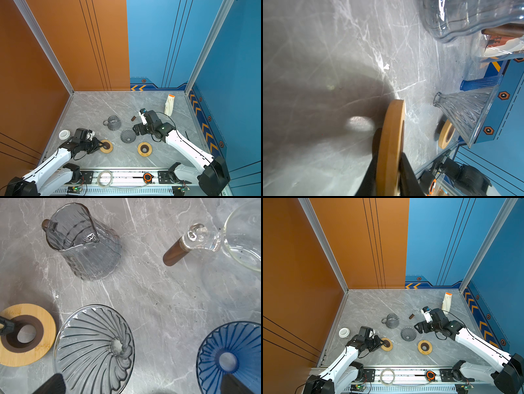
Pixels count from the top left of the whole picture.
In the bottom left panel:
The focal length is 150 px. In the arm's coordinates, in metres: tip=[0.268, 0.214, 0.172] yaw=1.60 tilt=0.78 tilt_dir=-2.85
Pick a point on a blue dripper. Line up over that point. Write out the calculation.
Blue dripper: pixel (251, 367)
Going straight down, the gripper lands at: (168, 356)
Gap right in the picture ≈ 0.103 m
Gap up in the picture ≈ -0.007 m
Picture right, in the arm's axes = (cos(yaw), sin(yaw)) = (cos(1.60), sin(1.60)) = (-0.029, 1.000)
Picture up, in the arm's axes = (-sin(yaw), cos(yaw)) = (-1.000, -0.029)
Move = gap right · picture right + gap up · picture up = 0.103 · (-0.029, 1.000) + (-0.007) · (-1.000, -0.029) = (0.004, 0.103) m
New position = tip + move = (0.268, 0.214) + (0.004, 0.103) = (0.272, 0.317) m
Length of the move = √(0.004² + 0.103²) = 0.103 m
Already lined up (within 0.02 m)? 0.103 ≥ 0.02, so no
